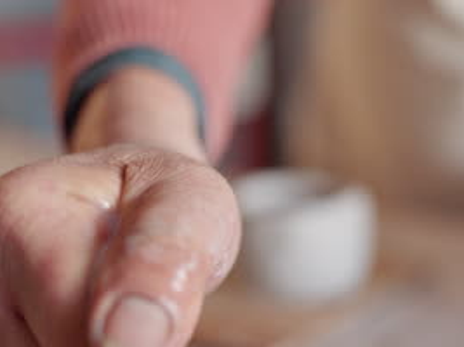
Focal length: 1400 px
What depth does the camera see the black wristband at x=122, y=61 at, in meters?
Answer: About 0.700m from the camera.
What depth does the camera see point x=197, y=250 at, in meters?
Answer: About 0.518m from the camera.
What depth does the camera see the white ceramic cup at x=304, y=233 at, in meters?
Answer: About 0.854m from the camera.
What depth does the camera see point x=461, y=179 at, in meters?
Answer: About 1.054m from the camera.
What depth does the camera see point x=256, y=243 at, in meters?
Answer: About 0.861m from the camera.
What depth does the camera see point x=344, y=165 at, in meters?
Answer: About 1.172m from the camera.
